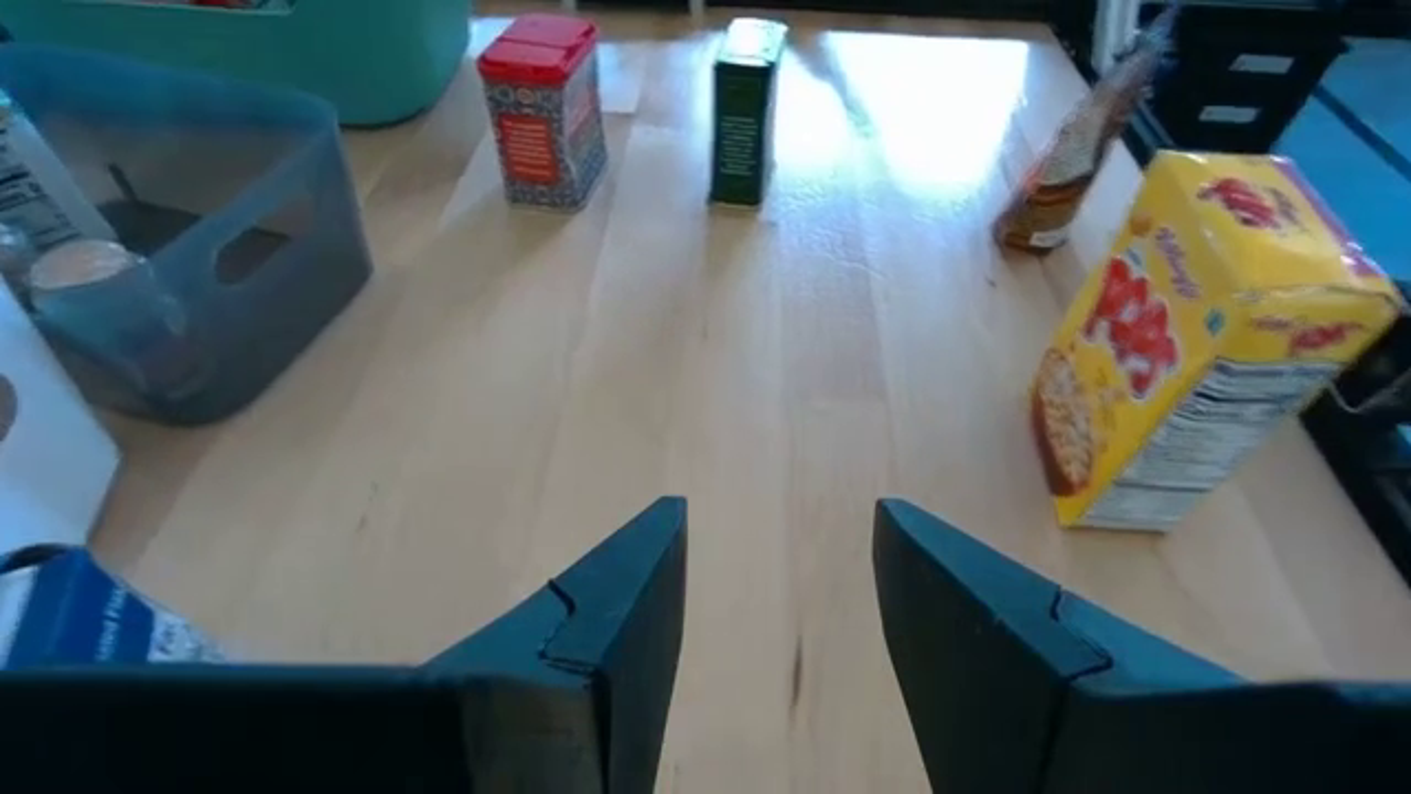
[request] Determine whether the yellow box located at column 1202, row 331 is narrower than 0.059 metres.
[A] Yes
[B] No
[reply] [B]
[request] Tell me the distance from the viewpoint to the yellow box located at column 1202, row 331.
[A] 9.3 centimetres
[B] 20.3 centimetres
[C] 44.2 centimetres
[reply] [B]
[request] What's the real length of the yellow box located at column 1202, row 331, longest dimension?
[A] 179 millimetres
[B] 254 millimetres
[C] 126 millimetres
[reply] [C]
